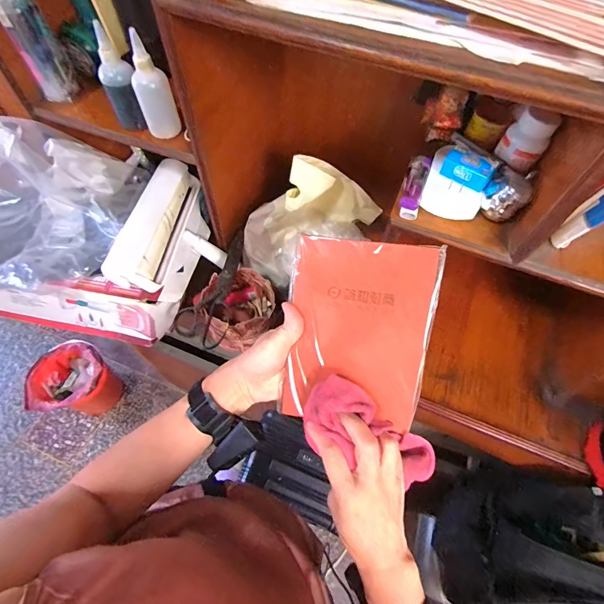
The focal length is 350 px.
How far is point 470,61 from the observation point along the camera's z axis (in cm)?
27.9

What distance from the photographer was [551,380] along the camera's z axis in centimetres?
61.5

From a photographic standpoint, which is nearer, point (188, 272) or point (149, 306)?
point (149, 306)

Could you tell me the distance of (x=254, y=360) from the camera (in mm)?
395

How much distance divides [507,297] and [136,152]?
31.83 inches

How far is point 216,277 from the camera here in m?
0.609

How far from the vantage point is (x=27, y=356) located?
5.399 ft

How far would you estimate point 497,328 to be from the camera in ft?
2.226

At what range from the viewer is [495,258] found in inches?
16.41

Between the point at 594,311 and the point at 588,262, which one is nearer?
the point at 588,262

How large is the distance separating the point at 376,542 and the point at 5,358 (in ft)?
6.301

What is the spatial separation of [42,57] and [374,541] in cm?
73.0

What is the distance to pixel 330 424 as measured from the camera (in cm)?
36.4

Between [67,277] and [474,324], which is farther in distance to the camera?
[474,324]

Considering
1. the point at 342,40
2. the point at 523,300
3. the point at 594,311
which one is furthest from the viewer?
the point at 523,300

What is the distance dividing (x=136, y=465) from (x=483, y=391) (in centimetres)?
54.2

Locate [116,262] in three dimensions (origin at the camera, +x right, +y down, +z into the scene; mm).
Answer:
(-268, -57, 506)

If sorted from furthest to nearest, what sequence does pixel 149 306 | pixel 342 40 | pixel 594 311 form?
pixel 594 311, pixel 149 306, pixel 342 40

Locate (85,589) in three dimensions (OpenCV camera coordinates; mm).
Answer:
(-135, 179, 219)

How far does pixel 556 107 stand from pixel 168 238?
0.513 metres

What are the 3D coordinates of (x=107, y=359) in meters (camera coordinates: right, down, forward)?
(-0.862, 0.254, 1.562)

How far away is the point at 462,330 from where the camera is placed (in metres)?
0.642

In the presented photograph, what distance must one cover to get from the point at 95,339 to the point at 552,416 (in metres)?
1.654
